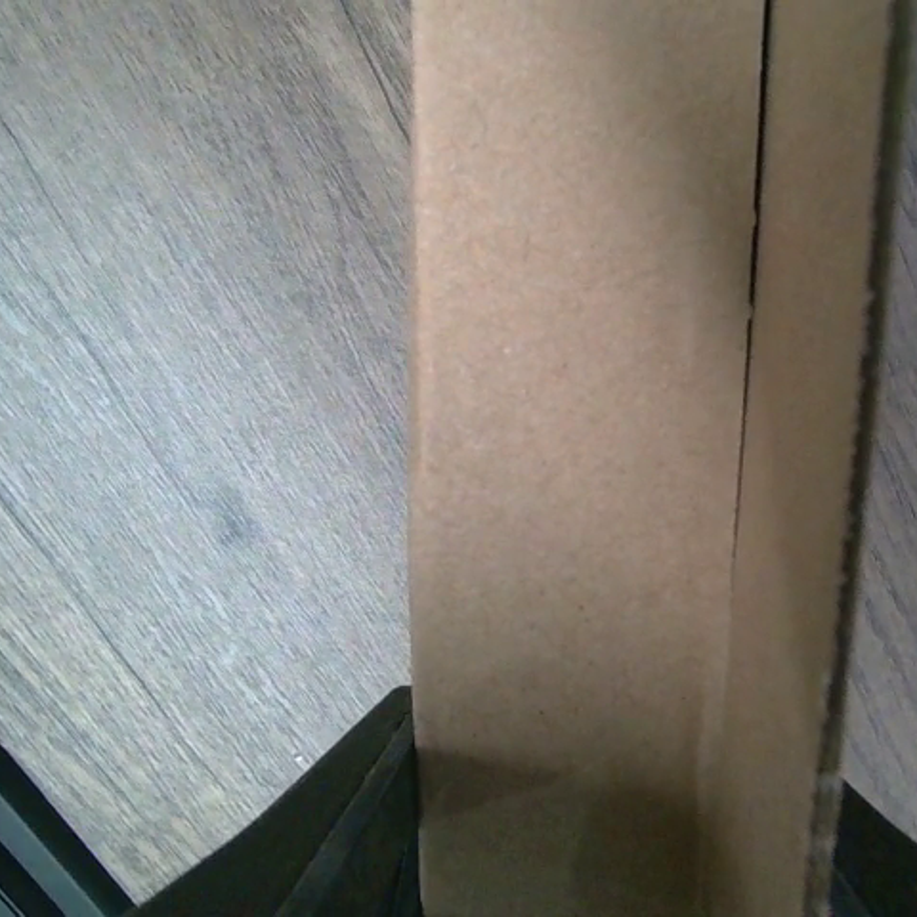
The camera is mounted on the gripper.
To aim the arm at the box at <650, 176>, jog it 7 millimetres to the right and 66 millimetres up.
